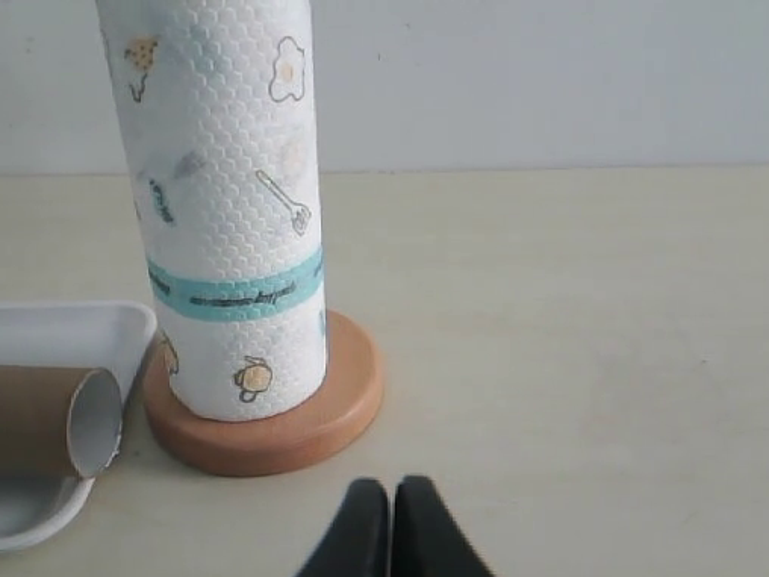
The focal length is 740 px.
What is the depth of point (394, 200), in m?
0.625
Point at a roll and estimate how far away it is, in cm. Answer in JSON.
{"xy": [209, 74], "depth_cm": 26.2}
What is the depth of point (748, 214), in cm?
59.0
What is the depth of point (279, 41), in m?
0.265
